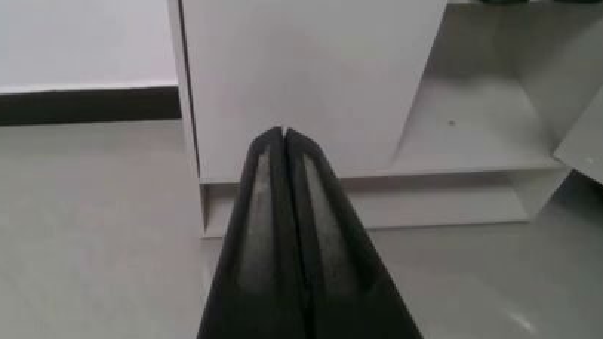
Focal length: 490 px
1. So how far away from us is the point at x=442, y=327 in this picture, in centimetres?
66 cm
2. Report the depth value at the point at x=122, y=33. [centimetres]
69 cm
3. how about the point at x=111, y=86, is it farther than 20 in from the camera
yes
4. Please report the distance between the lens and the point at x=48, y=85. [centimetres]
73 cm
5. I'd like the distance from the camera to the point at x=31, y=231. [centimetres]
66 cm
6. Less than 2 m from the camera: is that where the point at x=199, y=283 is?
yes
